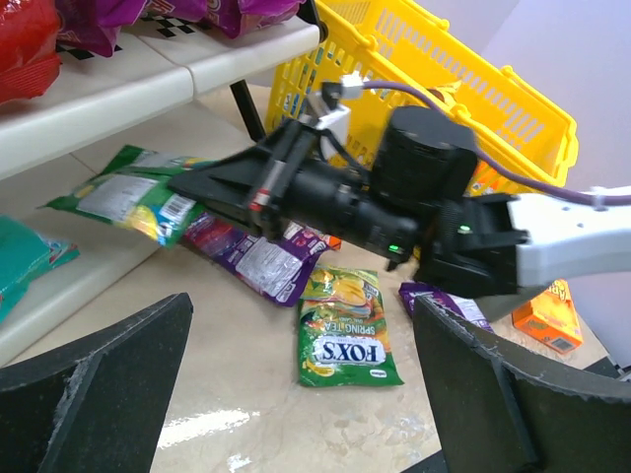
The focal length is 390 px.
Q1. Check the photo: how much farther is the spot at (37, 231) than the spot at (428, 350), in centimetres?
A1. 25.3

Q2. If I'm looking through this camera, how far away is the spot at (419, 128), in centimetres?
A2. 24.8

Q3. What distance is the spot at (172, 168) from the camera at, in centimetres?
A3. 34.7

